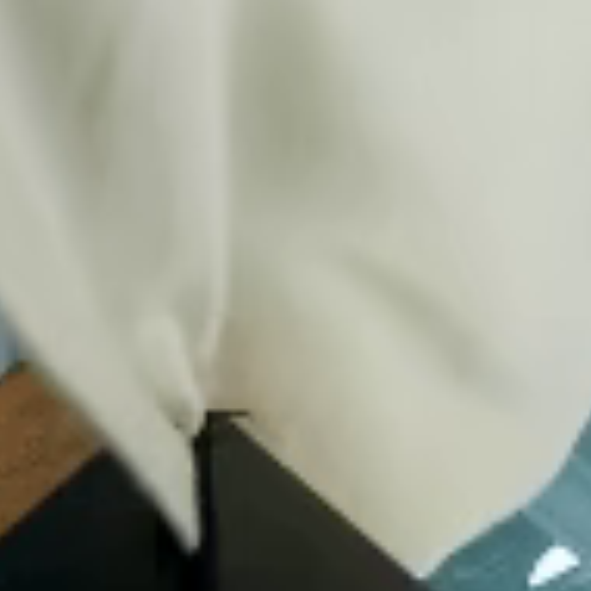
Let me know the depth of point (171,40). Close to 15.6 cm.
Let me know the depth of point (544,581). Close to 33.6 cm.
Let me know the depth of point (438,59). Close to 18.7 cm.
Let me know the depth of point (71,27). Close to 14.8 cm.
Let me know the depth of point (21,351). Close to 17.4 cm.
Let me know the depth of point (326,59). Close to 17.3 cm.
